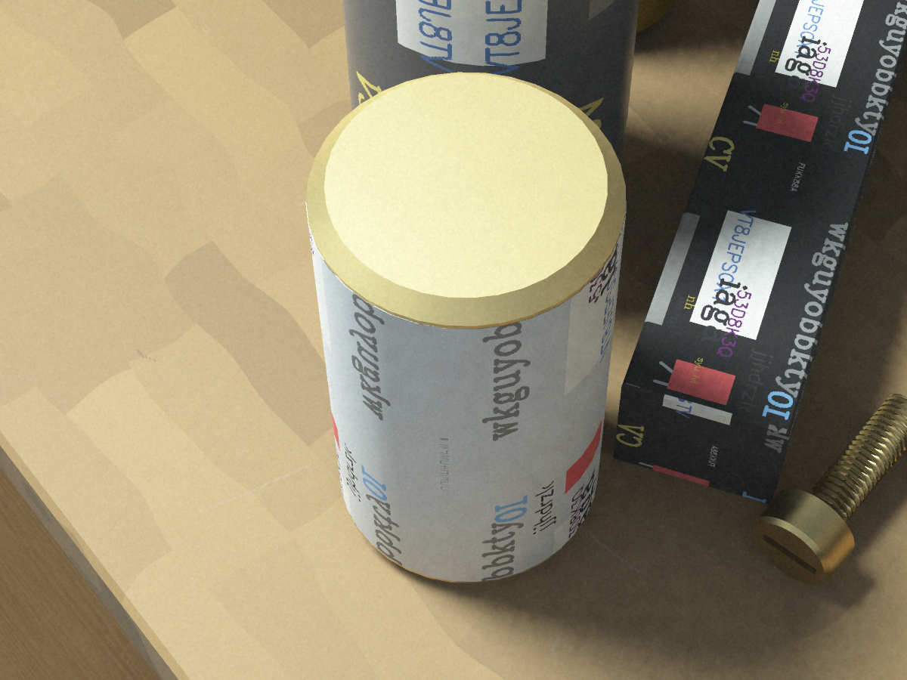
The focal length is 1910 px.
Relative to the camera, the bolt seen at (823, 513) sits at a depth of 460 millimeters.
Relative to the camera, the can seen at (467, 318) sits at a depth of 376 millimeters.
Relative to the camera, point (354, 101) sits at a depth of 490 millimeters.
